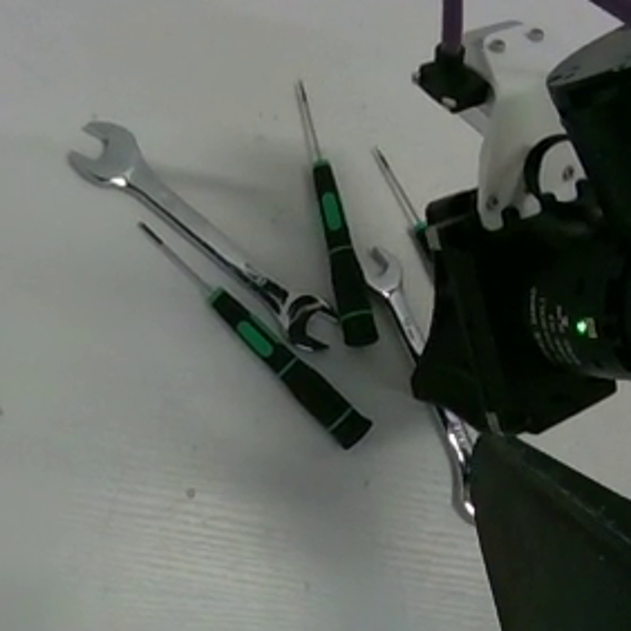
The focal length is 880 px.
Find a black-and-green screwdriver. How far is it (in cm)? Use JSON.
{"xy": [303, 379], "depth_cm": 40.8}
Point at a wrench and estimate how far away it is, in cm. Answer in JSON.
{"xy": [124, 166], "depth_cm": 42.0}
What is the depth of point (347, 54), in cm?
47.7
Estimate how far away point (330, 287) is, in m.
0.437
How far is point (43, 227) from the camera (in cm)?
40.2
